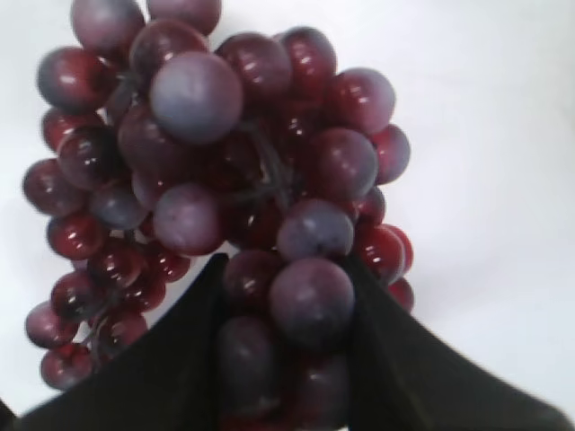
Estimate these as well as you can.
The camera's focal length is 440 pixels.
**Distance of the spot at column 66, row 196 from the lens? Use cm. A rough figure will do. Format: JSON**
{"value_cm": 13}

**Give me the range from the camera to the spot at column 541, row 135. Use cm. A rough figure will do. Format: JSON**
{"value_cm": 17}

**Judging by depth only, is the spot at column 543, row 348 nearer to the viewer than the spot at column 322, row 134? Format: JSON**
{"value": false}

